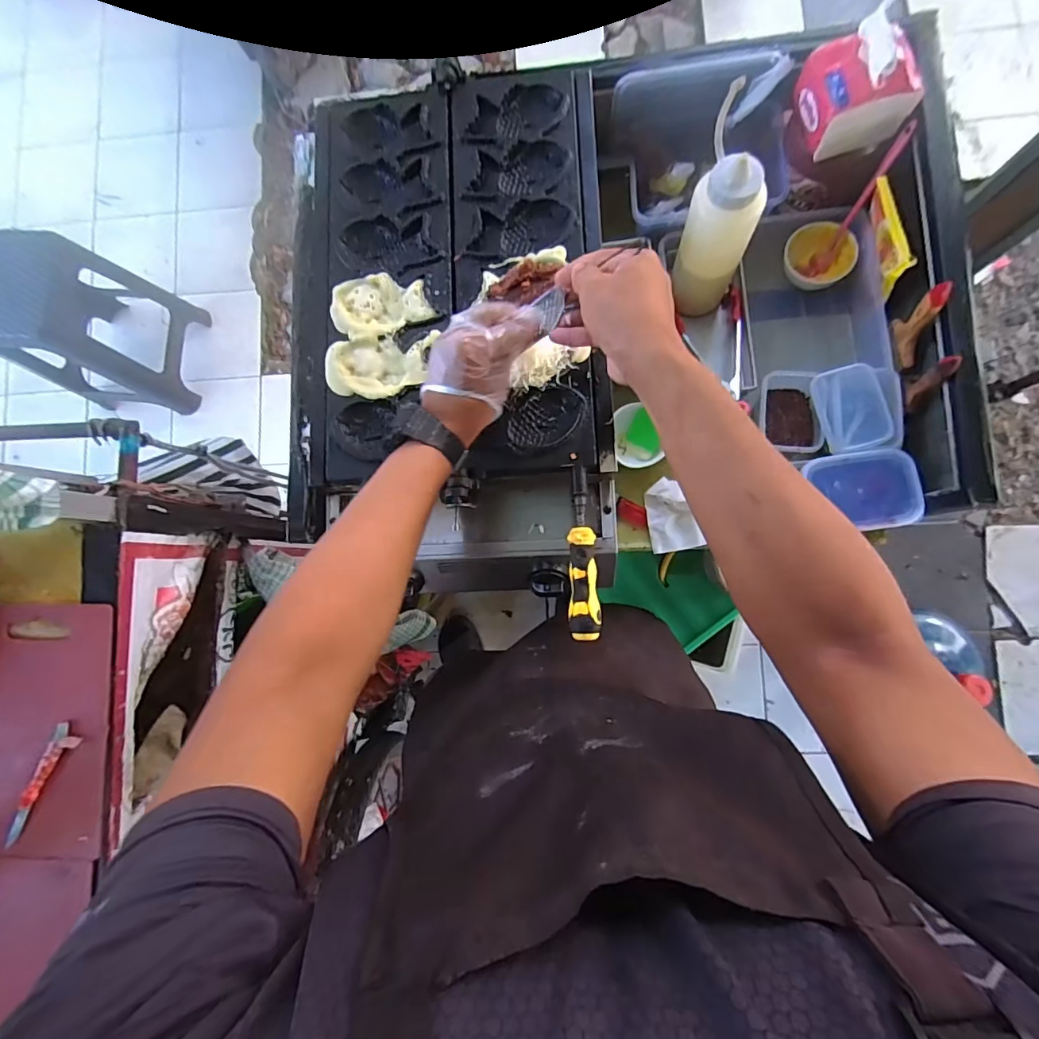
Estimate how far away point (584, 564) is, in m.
0.528
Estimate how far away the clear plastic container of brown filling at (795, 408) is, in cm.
66.0
